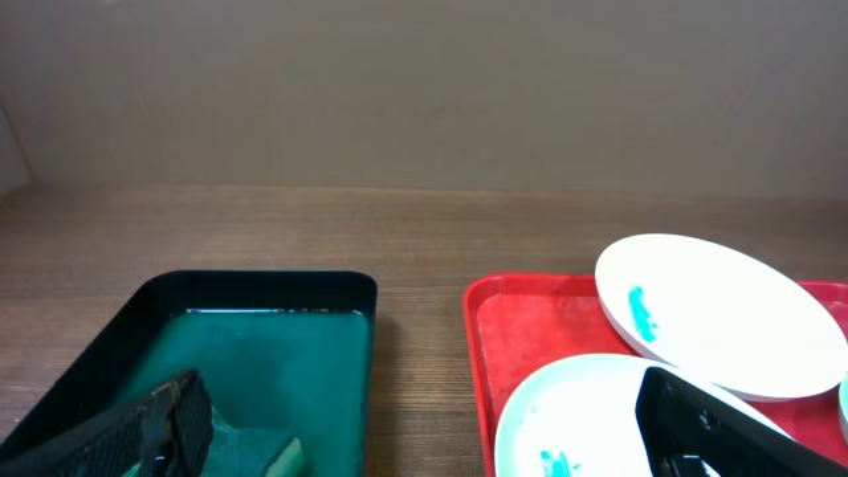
Query: Which way should the end effector shift to line up with the red tray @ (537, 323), left or right? Tell me briefly.
Result: I'd say right.
Query: The white plate @ (705, 309), left of the hand or right of it? Tell me briefly.
Result: I'd say right.
